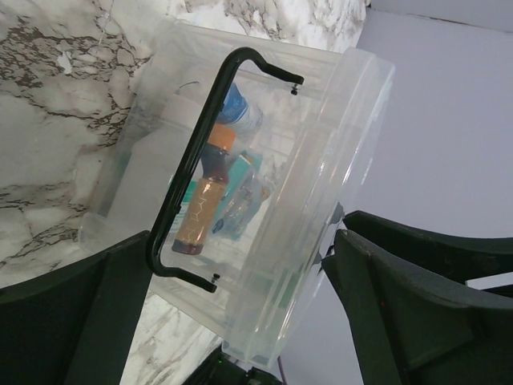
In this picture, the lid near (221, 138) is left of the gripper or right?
Left.
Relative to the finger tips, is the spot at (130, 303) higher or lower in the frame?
Lower.
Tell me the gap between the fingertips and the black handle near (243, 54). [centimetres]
Roughly 8.0 centimetres.
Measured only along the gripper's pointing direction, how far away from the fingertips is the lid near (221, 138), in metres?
Roughly 0.086 metres.
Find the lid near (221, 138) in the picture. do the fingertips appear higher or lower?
Lower.
